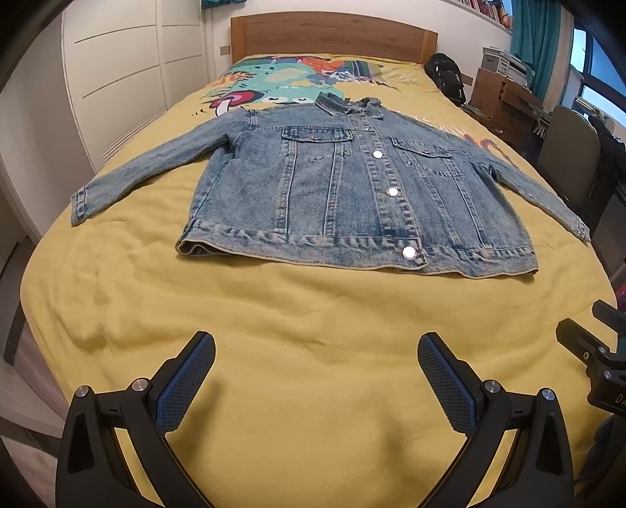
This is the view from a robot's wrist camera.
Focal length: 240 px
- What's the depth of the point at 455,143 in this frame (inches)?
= 18.3
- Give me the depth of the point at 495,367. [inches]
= 6.7
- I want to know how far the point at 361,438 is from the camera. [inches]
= 5.5
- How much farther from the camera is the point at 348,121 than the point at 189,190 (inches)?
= 6.2
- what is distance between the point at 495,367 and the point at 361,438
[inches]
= 5.9
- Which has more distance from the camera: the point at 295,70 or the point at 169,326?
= point at 295,70
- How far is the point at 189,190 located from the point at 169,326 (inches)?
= 8.4
